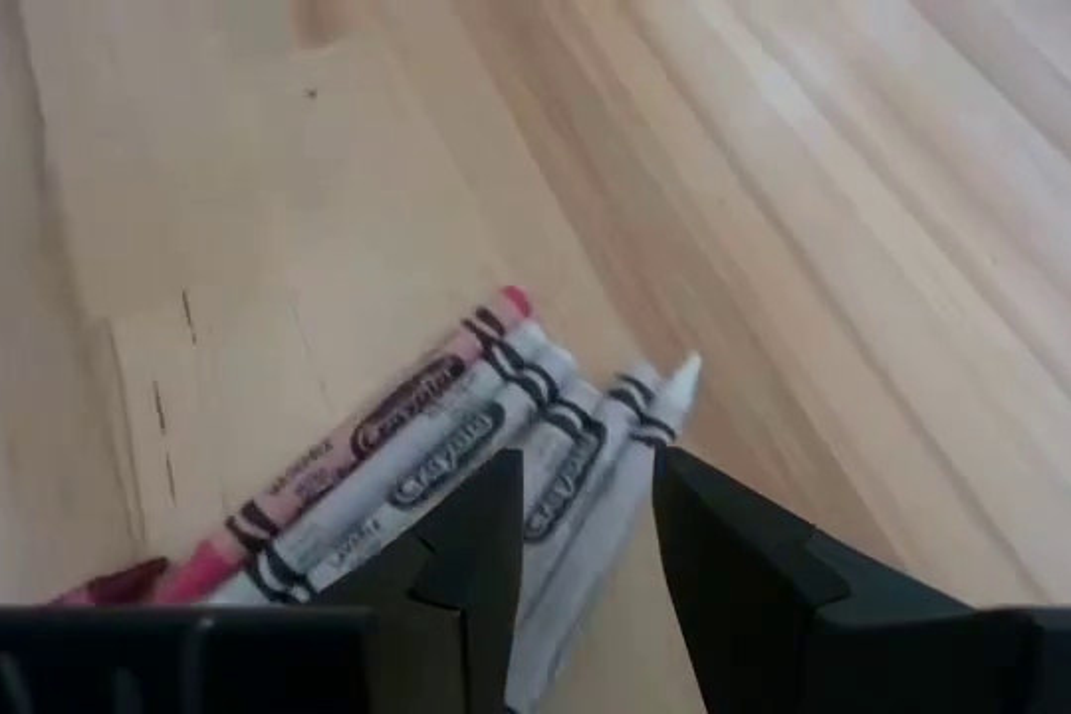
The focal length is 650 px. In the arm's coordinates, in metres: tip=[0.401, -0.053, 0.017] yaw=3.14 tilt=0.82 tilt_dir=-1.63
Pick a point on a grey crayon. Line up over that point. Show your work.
Grey crayon: at (590, 486)
Where the gripper would land: (582, 501)
Offset right in the picture ≈ 0.002 m
Offset up in the picture ≈ 0.003 m
Picture right, in the arm's axes = (cos(yaw), sin(yaw)) = (cos(3.14), sin(3.14)) = (-1.000, 0.002)
Picture up, in the arm's axes = (-sin(yaw), cos(yaw)) = (-0.002, -1.000)
Move = offset right × picture right + offset up × picture up = 0.002 × (-1.000, 0.002) + 0.003 × (-0.002, -1.000) = (-0.002, -0.003) m
Target = tip + move = (0.401, -0.053) + (-0.002, -0.003) = (0.399, -0.056) m
Distance to move = √((-0.002)² + (-0.003)²) = 0.004 m
Lined up already (within 0.02 m)? 0.004 < 0.02, so yes
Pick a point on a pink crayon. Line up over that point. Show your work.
Pink crayon: at (381, 427)
Where the gripper would land: (582, 501)
Offset right in the picture ≈ -0.040 m
Offset up in the picture ≈ 0.015 m
Picture right, in the arm's axes = (cos(yaw), sin(yaw)) = (cos(3.14), sin(3.14)) = (-1.000, 0.002)
Picture up, in the arm's axes = (-sin(yaw), cos(yaw)) = (-0.002, -1.000)
Move = offset right × picture right + offset up × picture up = -0.040 × (-1.000, 0.002) + 0.015 × (-0.002, -1.000) = (0.040, -0.015) m
Target = tip + move = (0.401, -0.053) + (0.040, -0.015) = (0.441, -0.068) m
Distance to move = √(0.040² + (-0.015)²) = 0.043 m
Lined up already (within 0.02 m)? 0.043 ≥ 0.02, so no
